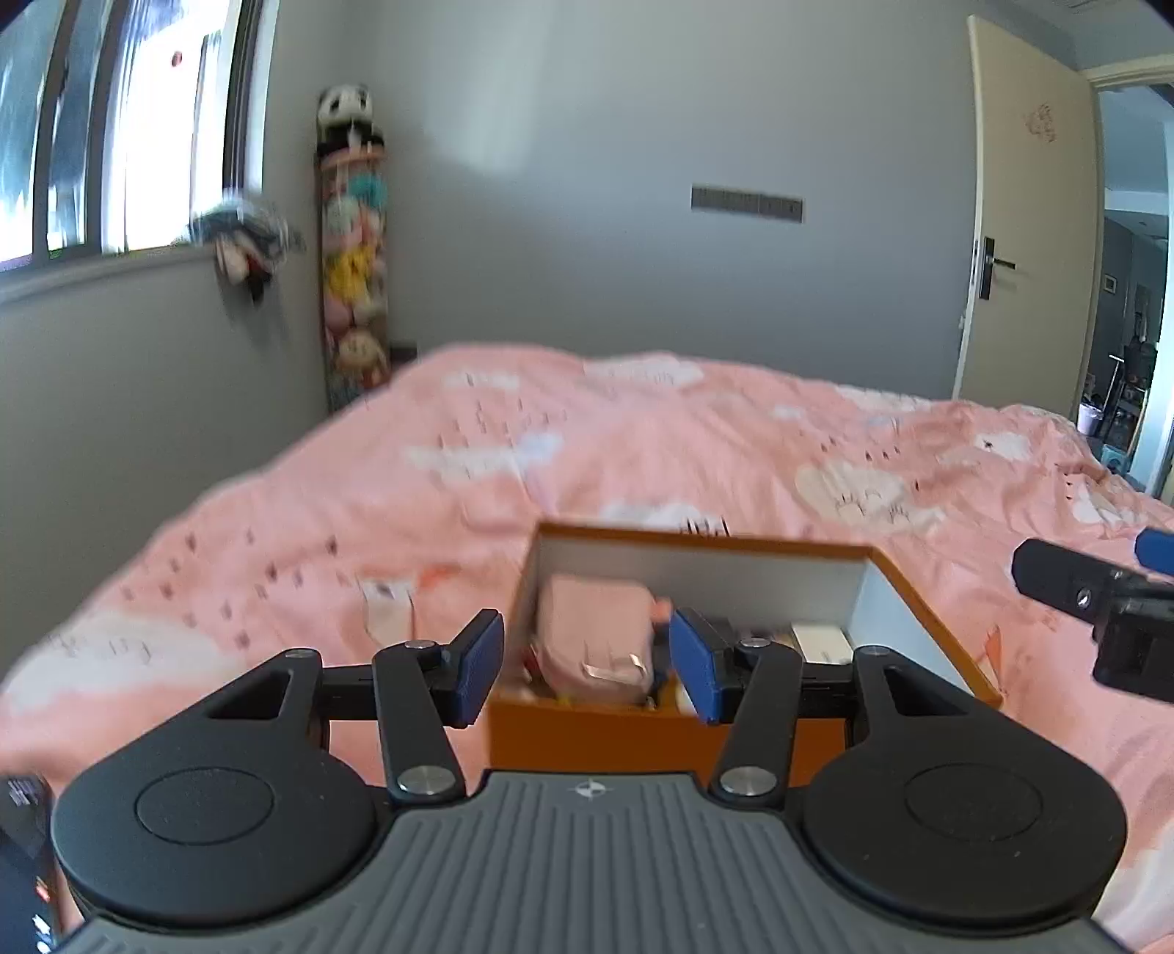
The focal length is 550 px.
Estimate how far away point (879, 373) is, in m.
1.934
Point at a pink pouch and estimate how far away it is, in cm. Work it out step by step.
Pixel: (593, 637)
Opposite edges: (535, 635), (652, 645)
Size in pixels = √((652 − 535)² + (645 − 635)²) = 117 px
Actual size ≈ 8.4 cm
Depth = focal length × actual size ÷ size in pixels = 550 × 8.4 ÷ 117 = 39.5 cm
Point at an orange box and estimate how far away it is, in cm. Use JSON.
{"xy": [924, 623], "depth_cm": 33.6}
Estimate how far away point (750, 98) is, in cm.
160.8
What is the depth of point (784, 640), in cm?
44.5
